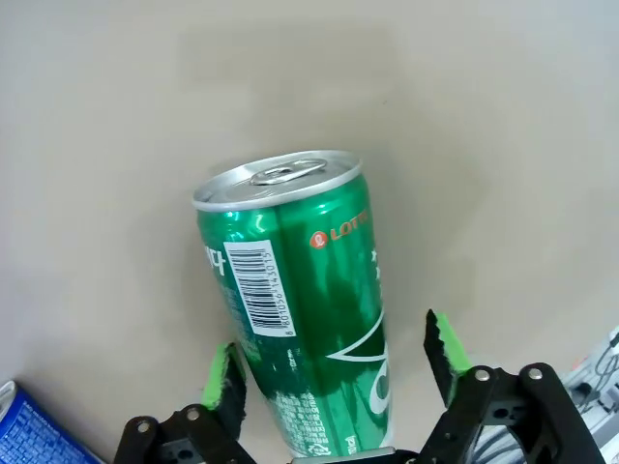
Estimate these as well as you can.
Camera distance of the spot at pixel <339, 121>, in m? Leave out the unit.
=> 0.125
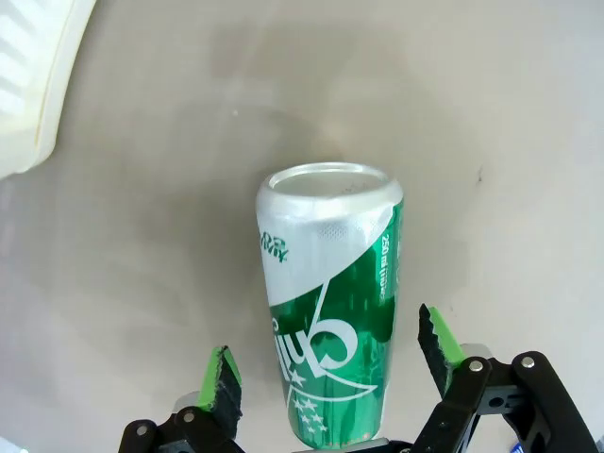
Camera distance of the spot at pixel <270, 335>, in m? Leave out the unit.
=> 0.177
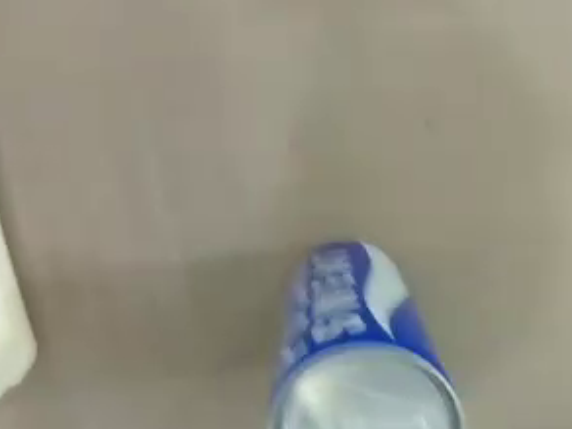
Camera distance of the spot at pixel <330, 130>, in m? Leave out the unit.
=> 0.293
